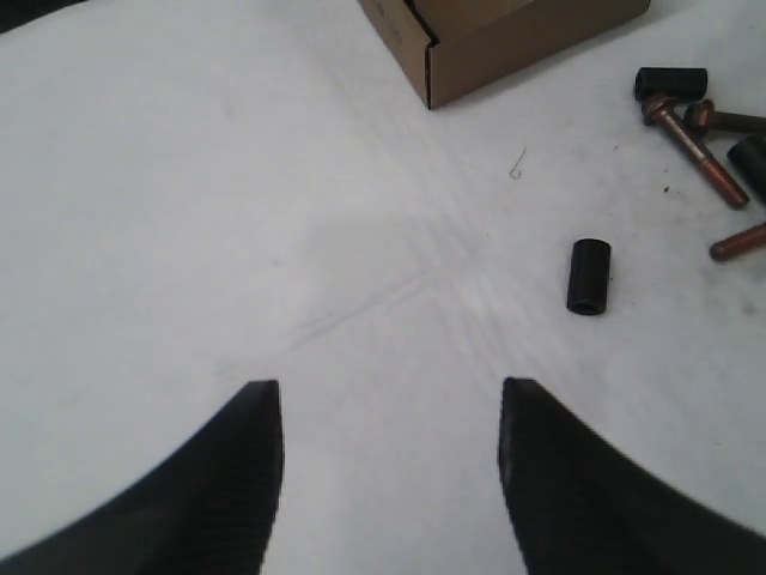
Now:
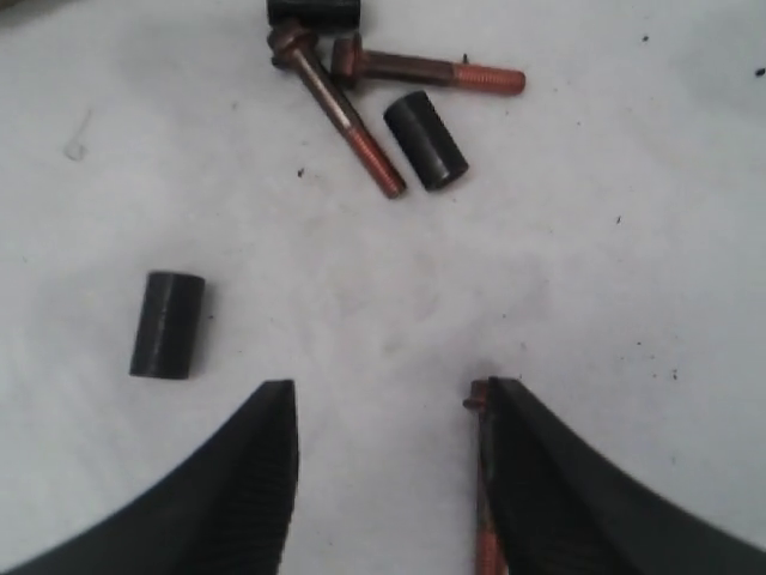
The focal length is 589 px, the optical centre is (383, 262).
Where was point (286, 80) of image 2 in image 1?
[649, 132]
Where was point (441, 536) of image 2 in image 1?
out of view
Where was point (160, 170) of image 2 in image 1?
[568, 186]
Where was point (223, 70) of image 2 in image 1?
[605, 126]
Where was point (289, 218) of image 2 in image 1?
[660, 219]
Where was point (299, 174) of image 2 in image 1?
[666, 190]
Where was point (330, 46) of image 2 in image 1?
[684, 110]
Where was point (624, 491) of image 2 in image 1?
on the gripper
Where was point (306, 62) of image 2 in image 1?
[671, 118]
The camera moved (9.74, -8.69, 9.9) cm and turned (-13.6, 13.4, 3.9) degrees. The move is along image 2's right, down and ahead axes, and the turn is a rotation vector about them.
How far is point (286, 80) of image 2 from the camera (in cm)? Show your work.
Match in image 1: (649, 132)
Lens distortion: small
With the camera's turn undone = (649, 132) rotated by (13.6, -13.4, -3.9) degrees = (497, -24)
Parallax in x = 497 - 286 = 211 px
Pixels from centre = 497 - 383 = 114 px
Depth = (focal length · move right - pixels from centre · move ahead) / parallax = (589 · 9.74 - 114 · 9.9) / 211 = (5736.86 - 1128.6) / 211 = 4608.26 / 211 = 21.8 cm
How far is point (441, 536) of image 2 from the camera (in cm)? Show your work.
Match in image 1: out of view, so can't triangulate
Depth ≈ 19.8 cm
